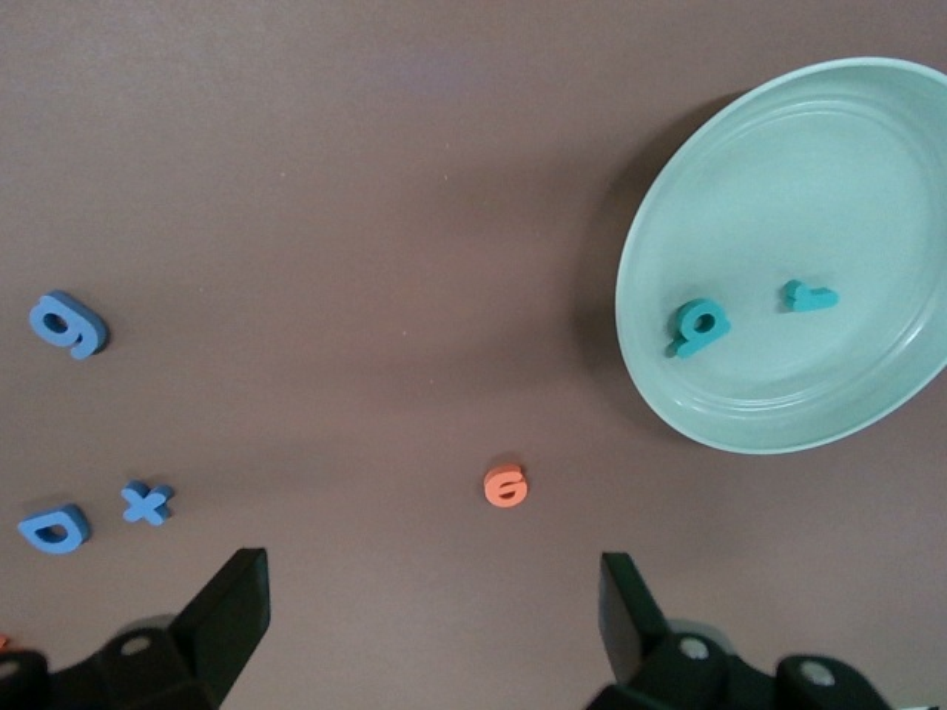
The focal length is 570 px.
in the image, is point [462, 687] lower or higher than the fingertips Lower
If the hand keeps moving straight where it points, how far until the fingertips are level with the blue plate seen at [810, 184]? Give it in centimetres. 13.3 centimetres
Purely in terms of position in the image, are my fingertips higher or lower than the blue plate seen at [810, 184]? Lower
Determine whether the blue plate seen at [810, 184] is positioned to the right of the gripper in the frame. Yep
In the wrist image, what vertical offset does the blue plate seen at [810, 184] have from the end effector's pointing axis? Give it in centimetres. Up: 13.1 centimetres
